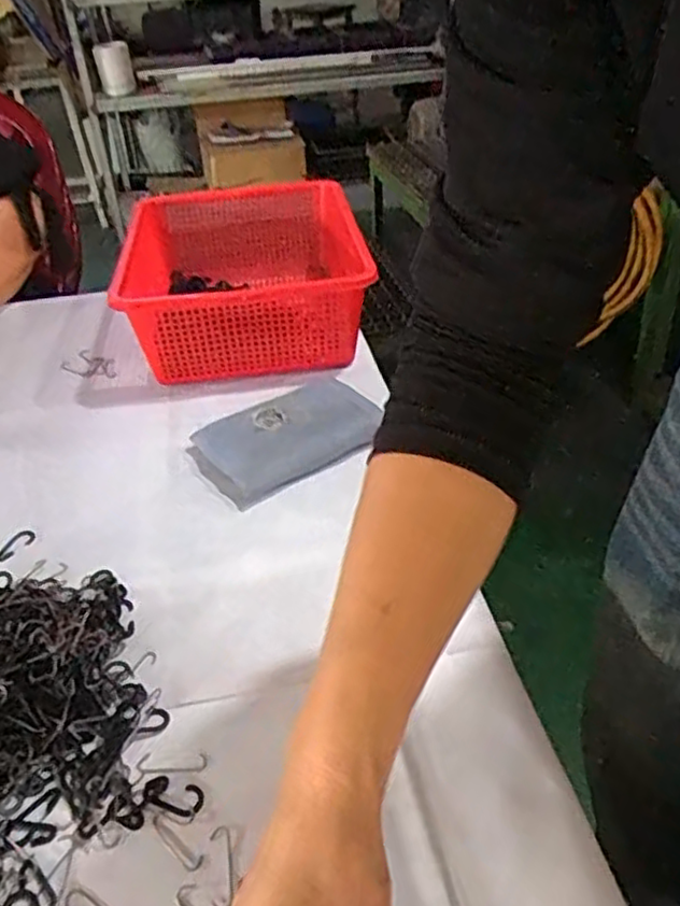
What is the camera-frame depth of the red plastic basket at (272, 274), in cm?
90.9
